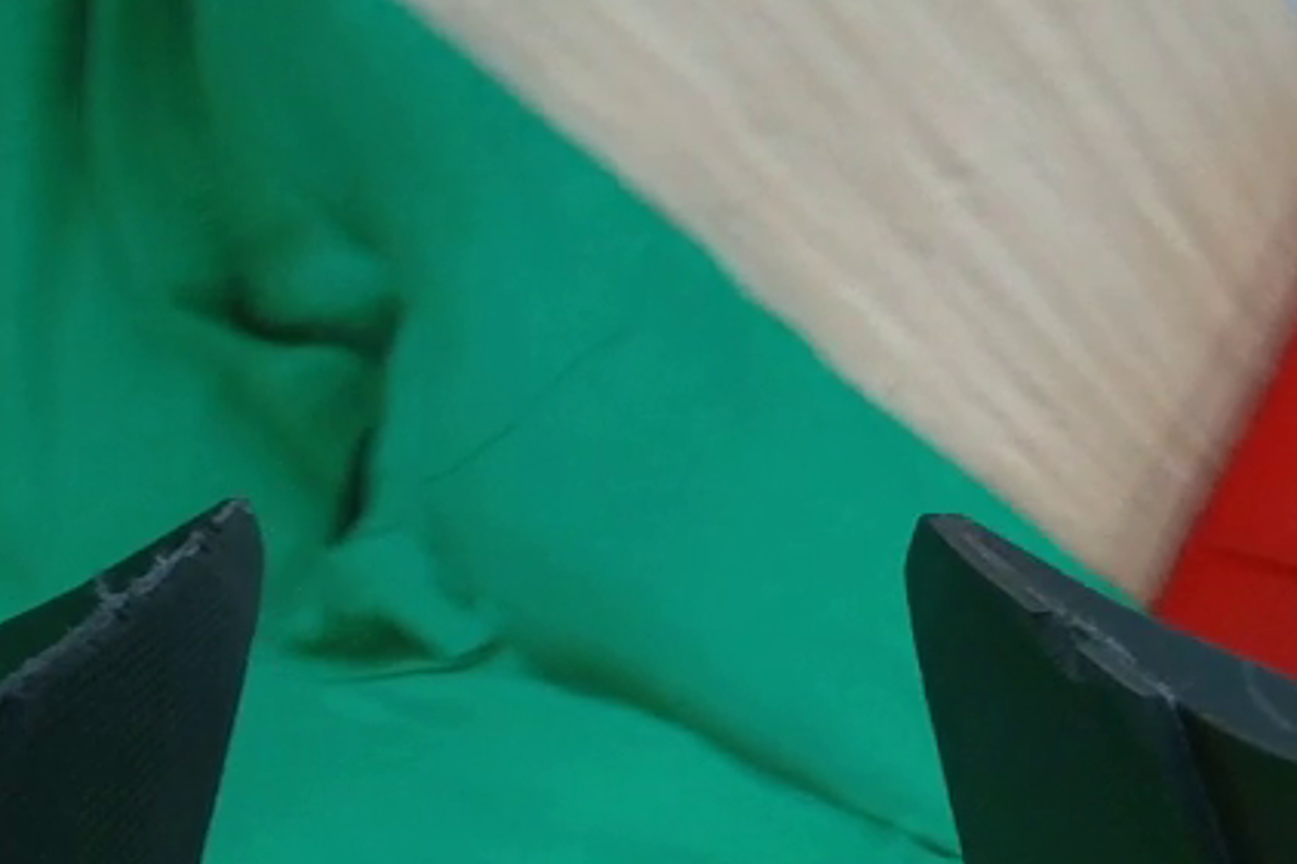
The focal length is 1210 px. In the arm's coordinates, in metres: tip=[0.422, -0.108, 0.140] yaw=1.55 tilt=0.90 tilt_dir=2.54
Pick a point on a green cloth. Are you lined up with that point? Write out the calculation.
Green cloth: pixel (75, 213)
Where the gripper would land if lowered straight down: (260, 407)
Offset right in the picture ≈ -0.034 m
Offset up in the picture ≈ 0.039 m
Picture right, in the arm's axes = (cos(yaw), sin(yaw)) = (cos(1.55), sin(1.55)) = (0.021, 1.000)
Picture up, in the arm's axes = (-sin(yaw), cos(yaw)) = (-1.000, 0.021)
Move = offset right · picture right + offset up · picture up = -0.034 · (0.021, 1.000) + 0.039 · (-1.000, 0.021) = (-0.040, -0.033) m
Target = tip + move = (0.422, -0.108) + (-0.040, -0.033) = (0.382, -0.141) m
Distance to move = √((-0.040)² + (-0.033)²) = 0.052 m
Lined up (within 0.02 m)? 0.052 ≥ 0.02, so no
